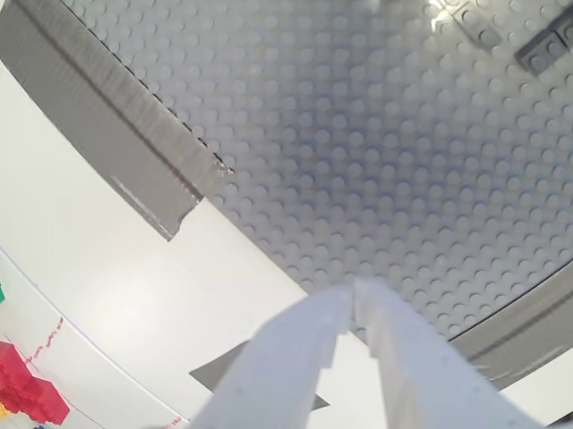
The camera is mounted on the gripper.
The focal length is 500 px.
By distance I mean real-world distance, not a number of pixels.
How far is the spot at pixel (477, 164) to the spot at pixel (226, 252)? -> 4.1 in
Please identify which of the spot at pixel (477, 164) and the spot at pixel (313, 229) is nearest the camera. -> the spot at pixel (477, 164)
Distance from camera to the spot at pixel (436, 281): does it exceed 20 in? -> no
The spot at pixel (125, 178) is how far from the spot at pixel (313, 229)? -> 3.2 in
Looking at this photo, what's the depth of the spot at pixel (157, 202)? -> 7.6 in
The spot at pixel (31, 217) to the spot at pixel (157, 202), how far? -> 3.4 in
The spot at pixel (31, 217) is how far from the camera? -> 8.4 in
